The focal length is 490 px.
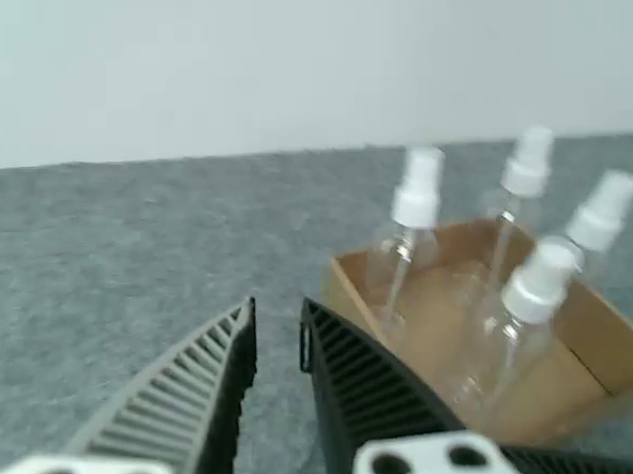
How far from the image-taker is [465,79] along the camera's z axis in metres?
0.587

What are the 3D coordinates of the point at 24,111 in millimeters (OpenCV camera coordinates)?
(-293, -126, 481)

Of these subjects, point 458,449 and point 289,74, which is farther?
point 289,74

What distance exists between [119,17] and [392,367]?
18.84 inches

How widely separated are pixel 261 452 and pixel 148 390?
229mm

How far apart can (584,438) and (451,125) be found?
0.430 m

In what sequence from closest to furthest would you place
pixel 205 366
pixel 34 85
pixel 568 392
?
pixel 205 366, pixel 568 392, pixel 34 85

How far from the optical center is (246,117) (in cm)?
56.1

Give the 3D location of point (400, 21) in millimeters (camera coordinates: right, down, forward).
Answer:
(90, -232, 524)

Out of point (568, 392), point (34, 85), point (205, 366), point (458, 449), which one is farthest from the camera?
point (34, 85)

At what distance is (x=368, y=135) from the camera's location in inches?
23.87

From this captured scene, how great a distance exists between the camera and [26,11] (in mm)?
433

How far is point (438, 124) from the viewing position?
0.630 meters

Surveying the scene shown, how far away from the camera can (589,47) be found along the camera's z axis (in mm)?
583

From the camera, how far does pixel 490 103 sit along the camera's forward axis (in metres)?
0.613

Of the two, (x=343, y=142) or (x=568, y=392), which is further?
(x=343, y=142)

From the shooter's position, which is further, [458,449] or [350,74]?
[350,74]

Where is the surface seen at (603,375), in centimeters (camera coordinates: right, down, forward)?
(19.4, 9.3, 33.6)

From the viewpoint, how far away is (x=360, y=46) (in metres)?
0.533

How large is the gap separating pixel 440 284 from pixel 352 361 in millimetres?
329

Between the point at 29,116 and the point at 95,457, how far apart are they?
50.7 cm

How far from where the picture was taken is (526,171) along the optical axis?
0.344 metres

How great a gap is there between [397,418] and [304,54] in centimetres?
50.2
